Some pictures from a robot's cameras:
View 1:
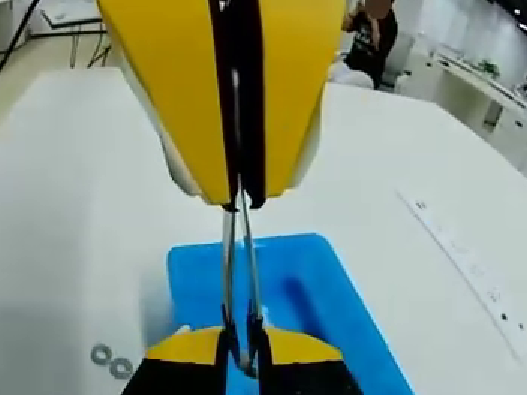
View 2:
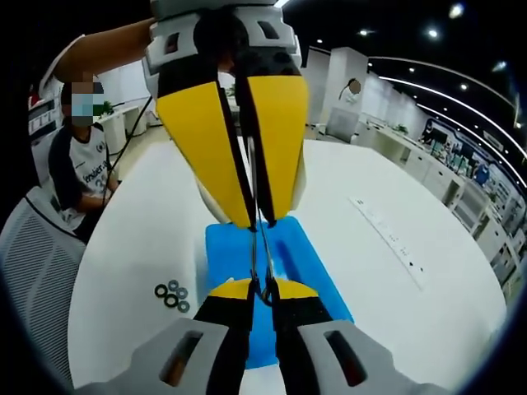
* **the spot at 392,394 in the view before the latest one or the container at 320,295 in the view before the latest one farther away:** container at 320,295 in the view before the latest one
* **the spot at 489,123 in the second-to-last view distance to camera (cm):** 291
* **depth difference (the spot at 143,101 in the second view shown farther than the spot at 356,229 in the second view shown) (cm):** 247
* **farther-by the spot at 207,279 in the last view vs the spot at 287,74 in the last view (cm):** 15
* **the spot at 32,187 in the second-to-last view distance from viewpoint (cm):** 27
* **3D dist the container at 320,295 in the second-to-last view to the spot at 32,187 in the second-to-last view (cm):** 31
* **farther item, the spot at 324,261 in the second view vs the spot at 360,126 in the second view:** spot at 360,126 in the second view
